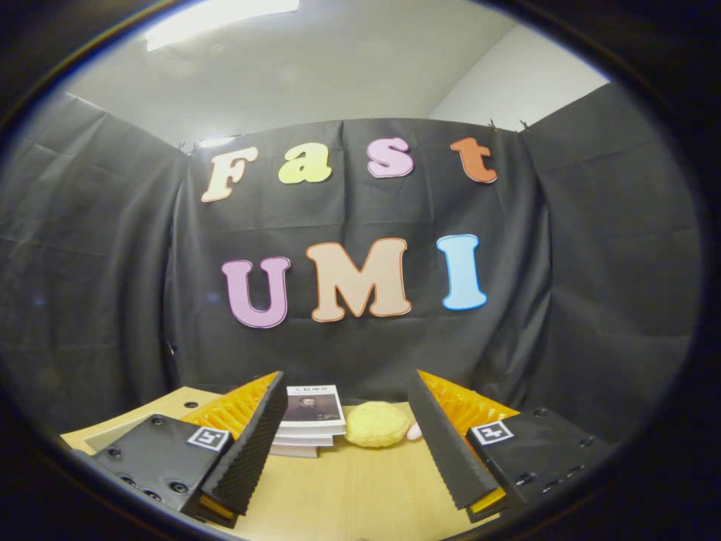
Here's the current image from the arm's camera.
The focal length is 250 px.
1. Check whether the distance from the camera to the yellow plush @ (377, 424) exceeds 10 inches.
Yes
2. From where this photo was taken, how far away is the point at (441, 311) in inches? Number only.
35.2
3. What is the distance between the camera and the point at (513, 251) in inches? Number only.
34.8
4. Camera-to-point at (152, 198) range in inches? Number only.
32.7
